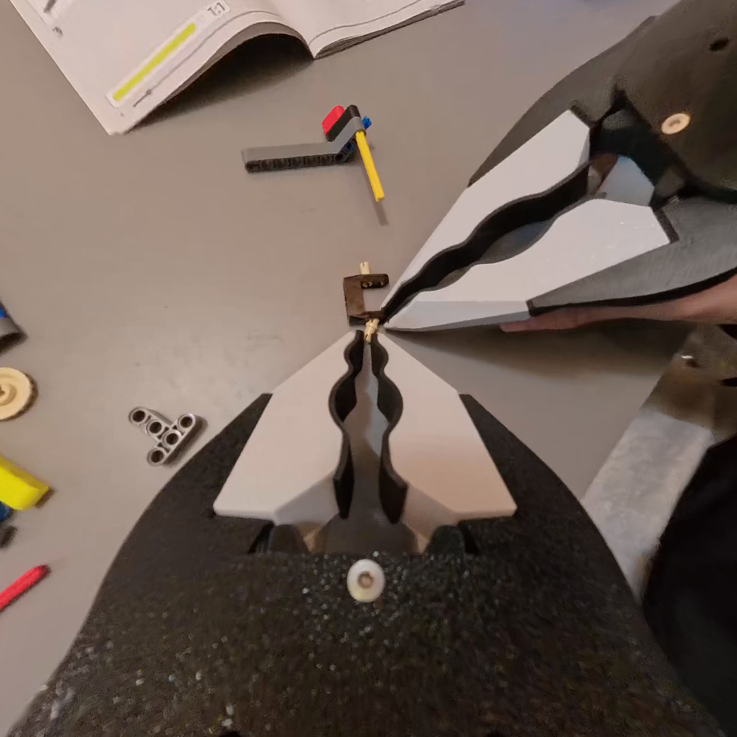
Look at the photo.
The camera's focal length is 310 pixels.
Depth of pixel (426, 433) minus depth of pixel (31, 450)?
-0.038 meters
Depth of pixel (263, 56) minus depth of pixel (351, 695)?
0.147 meters
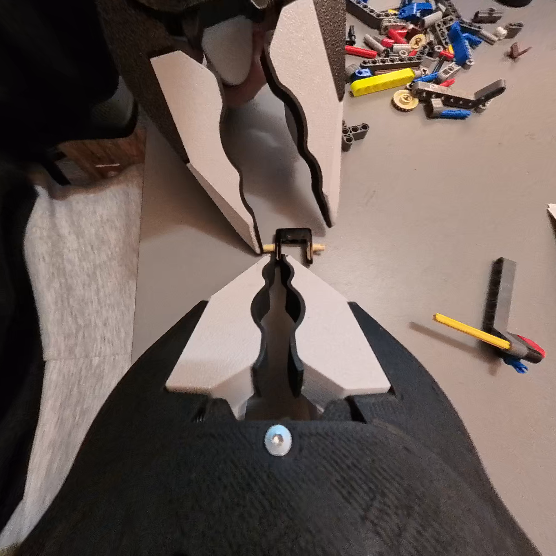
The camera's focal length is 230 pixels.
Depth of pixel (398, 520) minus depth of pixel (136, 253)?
-0.176 meters
